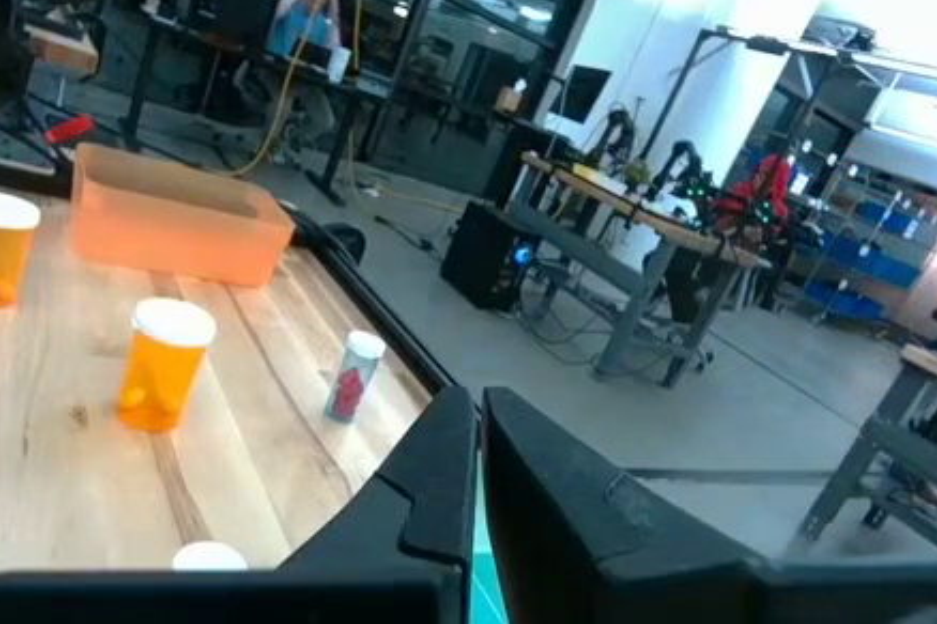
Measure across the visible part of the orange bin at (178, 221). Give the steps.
Real size ≈ 18.0 cm
Edge pixels: (73, 197), (286, 245)
Size in the image = √((286 − 73)² + (245 − 197)²) = 218 px
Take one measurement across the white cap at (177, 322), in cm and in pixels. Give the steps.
Real size ≈ 4.5 cm
Edge pixels: (133, 314), (215, 330)
Size in the image = √((215 − 133)² + (330 − 314)²) = 84 px
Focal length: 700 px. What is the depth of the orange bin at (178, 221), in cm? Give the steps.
Depth = focal length × real size ÷ size in the image = 700 × 18.0 ÷ 218 = 57.8 cm
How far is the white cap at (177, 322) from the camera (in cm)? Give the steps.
Depth = focal length × real size ÷ size in the image = 700 × 4.5 ÷ 84 = 37.5 cm
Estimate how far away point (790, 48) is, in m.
4.526
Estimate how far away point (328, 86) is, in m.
3.984
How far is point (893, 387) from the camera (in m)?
2.592
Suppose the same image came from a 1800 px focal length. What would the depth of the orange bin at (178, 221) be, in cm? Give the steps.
Depth = focal length × real size ÷ size in the image = 1800 × 18.0 ÷ 218 = 148.6 cm
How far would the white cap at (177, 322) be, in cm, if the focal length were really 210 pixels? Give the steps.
Depth = focal length × real size ÷ size in the image = 210 × 4.5 ÷ 84 = 11.2 cm
